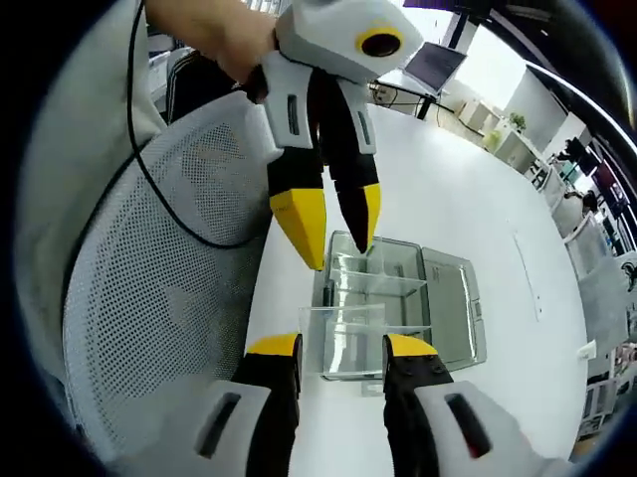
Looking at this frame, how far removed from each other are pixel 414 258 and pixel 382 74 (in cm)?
22.1

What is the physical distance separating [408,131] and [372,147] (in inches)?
21.19

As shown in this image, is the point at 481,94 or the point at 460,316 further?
the point at 481,94

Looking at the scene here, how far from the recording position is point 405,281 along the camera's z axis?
0.223m

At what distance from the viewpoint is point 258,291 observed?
0.231m

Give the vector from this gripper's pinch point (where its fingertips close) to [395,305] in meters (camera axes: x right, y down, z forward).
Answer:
(0.069, 0.027, 0.126)

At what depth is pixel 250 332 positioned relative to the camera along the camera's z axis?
0.669 ft

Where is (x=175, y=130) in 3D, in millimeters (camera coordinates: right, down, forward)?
(-161, -114, 146)

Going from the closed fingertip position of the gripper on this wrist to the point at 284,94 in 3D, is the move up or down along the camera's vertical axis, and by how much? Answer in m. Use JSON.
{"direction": "up", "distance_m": 0.128}

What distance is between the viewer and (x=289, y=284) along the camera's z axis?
0.803 feet

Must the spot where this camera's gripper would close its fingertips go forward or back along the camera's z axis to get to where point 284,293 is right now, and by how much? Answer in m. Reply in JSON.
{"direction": "forward", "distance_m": 0.110}

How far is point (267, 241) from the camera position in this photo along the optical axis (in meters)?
0.268

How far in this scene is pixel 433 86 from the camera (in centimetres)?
58.8

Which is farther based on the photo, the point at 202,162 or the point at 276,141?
the point at 202,162

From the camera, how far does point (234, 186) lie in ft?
0.832

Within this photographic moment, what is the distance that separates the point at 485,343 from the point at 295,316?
0.269 meters

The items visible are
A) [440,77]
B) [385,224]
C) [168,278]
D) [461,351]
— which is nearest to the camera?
[168,278]

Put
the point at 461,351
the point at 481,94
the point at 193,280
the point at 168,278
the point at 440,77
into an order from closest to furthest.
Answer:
the point at 168,278 < the point at 193,280 < the point at 461,351 < the point at 440,77 < the point at 481,94

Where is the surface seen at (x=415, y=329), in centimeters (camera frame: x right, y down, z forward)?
(8.7, 9.4, 19.8)

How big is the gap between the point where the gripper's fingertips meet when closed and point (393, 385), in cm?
6.3

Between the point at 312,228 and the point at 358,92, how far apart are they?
10.9 centimetres

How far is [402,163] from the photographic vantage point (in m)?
0.438

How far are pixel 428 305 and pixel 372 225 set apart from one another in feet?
0.454

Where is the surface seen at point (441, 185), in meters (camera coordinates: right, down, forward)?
(0.250, -0.131, 0.429)

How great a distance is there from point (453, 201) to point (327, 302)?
0.372 meters

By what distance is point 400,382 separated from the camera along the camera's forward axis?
64 millimetres

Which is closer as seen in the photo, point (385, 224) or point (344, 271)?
point (344, 271)
